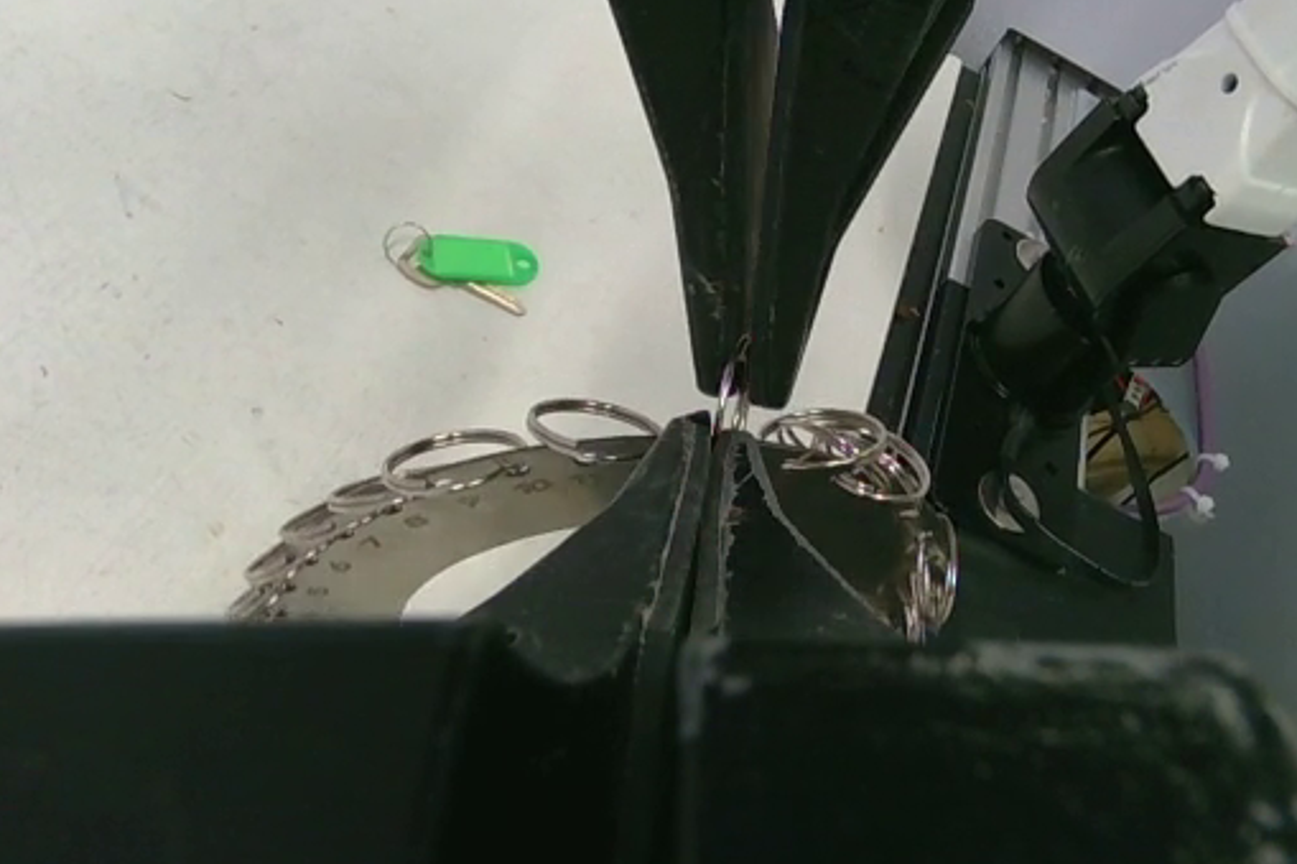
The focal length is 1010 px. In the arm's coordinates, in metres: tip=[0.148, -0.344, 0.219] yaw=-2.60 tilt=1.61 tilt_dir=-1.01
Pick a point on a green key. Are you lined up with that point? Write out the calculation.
Green key: at (454, 258)
Spot straight below the gripper: (473, 816)
Error right in the picture ≈ -0.050 m
Error up in the picture ≈ 0.199 m
Picture right, in the arm's axes = (cos(yaw), sin(yaw)) = (cos(-2.60), sin(-2.60)) = (-0.857, -0.516)
Picture up, in the arm's axes = (-sin(yaw), cos(yaw)) = (0.516, -0.857)
Move = error right * picture right + error up * picture up = -0.050 * (-0.857, -0.516) + 0.199 * (0.516, -0.857) = (0.146, -0.145) m
Goal = tip + move = (0.148, -0.344) + (0.146, -0.145) = (0.294, -0.489) m
Distance to move = sqrt(0.146^2 + (-0.145)^2) = 0.206 m
Lined up (within 0.02 m)? 0.206 >= 0.02, so no
